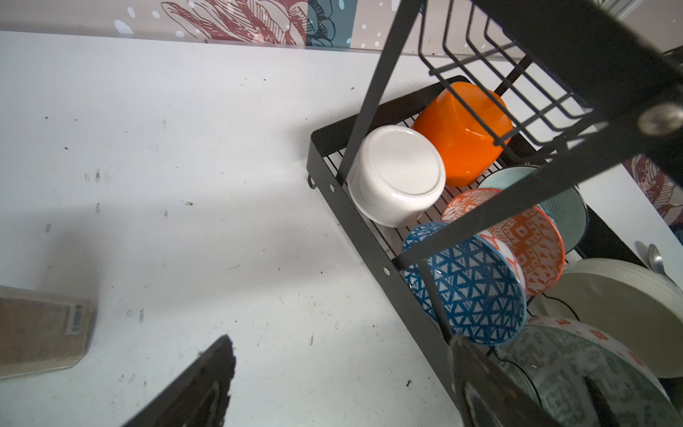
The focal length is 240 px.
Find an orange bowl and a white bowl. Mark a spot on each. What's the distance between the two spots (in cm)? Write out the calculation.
Orange bowl: at (461, 136), depth ≈ 27.2 cm
White bowl: at (399, 170), depth ≈ 25.5 cm
Gap in the image plane ≈ 8.4 cm
Depth gap = 27.2 - 25.5 = 1.7 cm
Straight-line distance = sqrt(gap in the image plane^2 + depth gap^2) = sqrt(8.4^2 + 1.7^2) = 8.6 cm
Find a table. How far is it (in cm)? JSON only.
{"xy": [185, 148], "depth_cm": 29.5}
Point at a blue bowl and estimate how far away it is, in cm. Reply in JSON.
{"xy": [470, 292], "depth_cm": 24.5}
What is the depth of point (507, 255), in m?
0.19
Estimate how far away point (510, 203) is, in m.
0.12
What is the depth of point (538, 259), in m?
0.26
